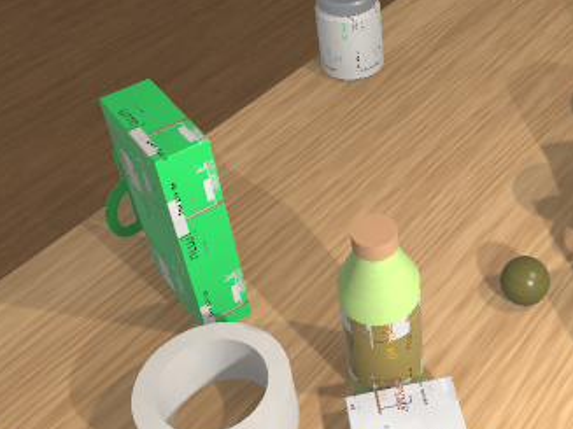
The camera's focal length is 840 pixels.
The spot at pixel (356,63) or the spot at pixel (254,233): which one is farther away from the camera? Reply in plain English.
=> Of the spot at pixel (356,63) and the spot at pixel (254,233), the more distant from the viewpoint is the spot at pixel (356,63).
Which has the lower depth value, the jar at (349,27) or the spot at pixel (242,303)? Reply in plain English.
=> Of the spot at pixel (242,303) and the jar at (349,27), the one nearer the lens is the spot at pixel (242,303).
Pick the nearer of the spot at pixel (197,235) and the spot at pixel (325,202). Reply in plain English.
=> Of the spot at pixel (197,235) and the spot at pixel (325,202), the camera is closer to the spot at pixel (197,235).
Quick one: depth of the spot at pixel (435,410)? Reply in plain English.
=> The estimated depth of the spot at pixel (435,410) from the camera is 23 inches.
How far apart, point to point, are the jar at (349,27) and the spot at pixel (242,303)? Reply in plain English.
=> The spot at pixel (242,303) lies at a distance from the jar at (349,27) of about 13 inches.
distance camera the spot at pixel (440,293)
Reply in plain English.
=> Seen from the camera, the spot at pixel (440,293) lies at a depth of 27 inches.
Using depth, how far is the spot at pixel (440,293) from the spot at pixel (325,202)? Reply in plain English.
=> From the spot at pixel (440,293) to the spot at pixel (325,202) it is 6 inches.
